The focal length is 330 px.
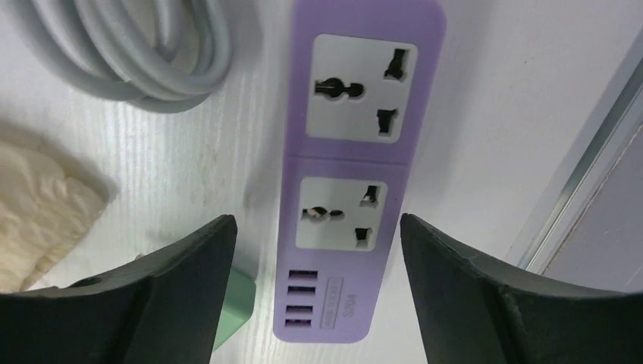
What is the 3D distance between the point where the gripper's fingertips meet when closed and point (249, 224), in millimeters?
39

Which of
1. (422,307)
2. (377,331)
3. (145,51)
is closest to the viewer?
(145,51)

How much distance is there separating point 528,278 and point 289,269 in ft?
0.30

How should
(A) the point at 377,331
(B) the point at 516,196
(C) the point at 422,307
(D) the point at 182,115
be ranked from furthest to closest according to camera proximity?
(A) the point at 377,331, (B) the point at 516,196, (D) the point at 182,115, (C) the point at 422,307

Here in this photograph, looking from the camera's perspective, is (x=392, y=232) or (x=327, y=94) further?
(x=392, y=232)

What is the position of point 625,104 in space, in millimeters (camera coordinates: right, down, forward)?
(141, -36, 150)

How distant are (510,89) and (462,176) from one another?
1.76 inches

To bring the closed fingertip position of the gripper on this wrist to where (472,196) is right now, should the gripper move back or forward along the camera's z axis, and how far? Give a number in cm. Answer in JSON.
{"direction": "forward", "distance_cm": 1.9}

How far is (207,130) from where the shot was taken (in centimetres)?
14.3

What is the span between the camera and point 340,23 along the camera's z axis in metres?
0.10

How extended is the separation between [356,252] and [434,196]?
5.4 centimetres

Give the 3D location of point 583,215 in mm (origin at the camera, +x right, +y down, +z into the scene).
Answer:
(145, 18, 179)

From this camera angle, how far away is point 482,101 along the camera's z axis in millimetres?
146

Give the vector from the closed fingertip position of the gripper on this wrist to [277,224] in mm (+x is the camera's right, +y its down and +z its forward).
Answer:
(-20, 4, 18)

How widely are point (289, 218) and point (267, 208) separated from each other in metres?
0.04

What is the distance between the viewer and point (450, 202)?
0.17 meters

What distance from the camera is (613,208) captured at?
0.18 m

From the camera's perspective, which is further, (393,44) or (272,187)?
(272,187)

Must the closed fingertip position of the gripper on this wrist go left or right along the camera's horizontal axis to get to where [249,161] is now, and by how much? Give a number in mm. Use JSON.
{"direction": "left", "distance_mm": 31}

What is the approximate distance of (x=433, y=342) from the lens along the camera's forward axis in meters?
0.11

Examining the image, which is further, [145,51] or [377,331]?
[377,331]

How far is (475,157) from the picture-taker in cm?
15.8

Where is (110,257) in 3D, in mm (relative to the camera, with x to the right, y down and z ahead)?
(-110, 39, 171)

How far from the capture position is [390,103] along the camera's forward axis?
0.11m

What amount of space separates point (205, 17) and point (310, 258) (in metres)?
0.10

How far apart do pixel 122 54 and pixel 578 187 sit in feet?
0.69

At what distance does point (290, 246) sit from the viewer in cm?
13.9
